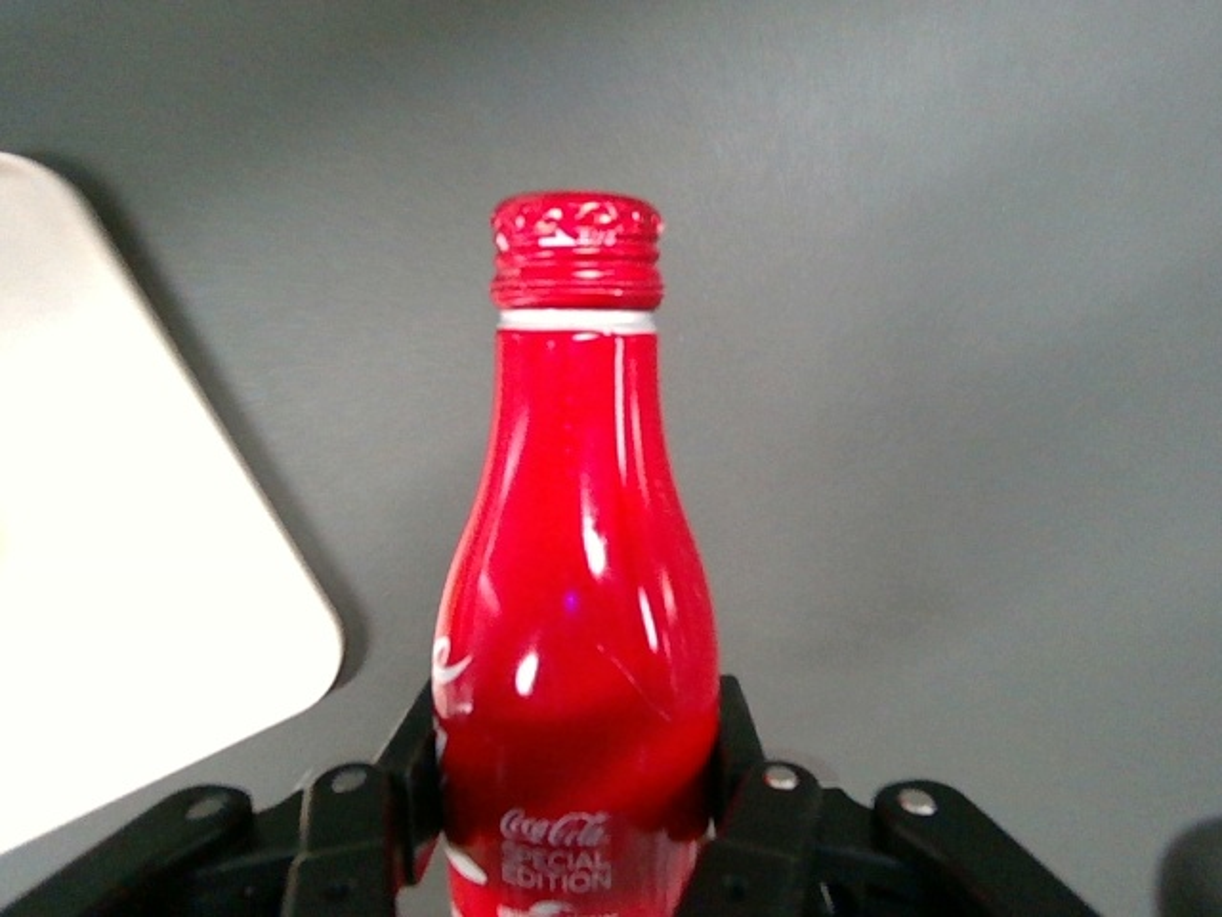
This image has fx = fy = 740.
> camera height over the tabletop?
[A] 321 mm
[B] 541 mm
[A]
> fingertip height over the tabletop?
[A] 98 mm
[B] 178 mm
[B]
